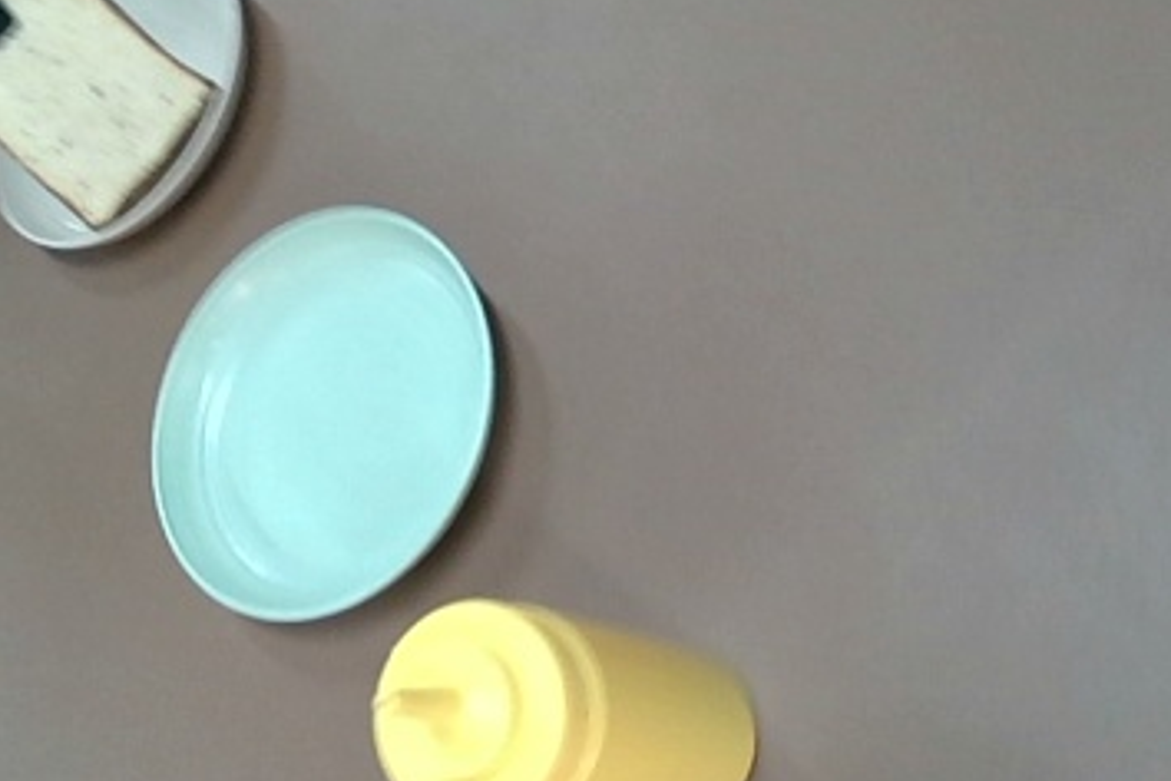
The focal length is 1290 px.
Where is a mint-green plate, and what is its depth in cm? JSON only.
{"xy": [325, 388], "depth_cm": 62.1}
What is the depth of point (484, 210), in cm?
61.0
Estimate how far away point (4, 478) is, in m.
0.742
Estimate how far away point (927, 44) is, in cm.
51.4
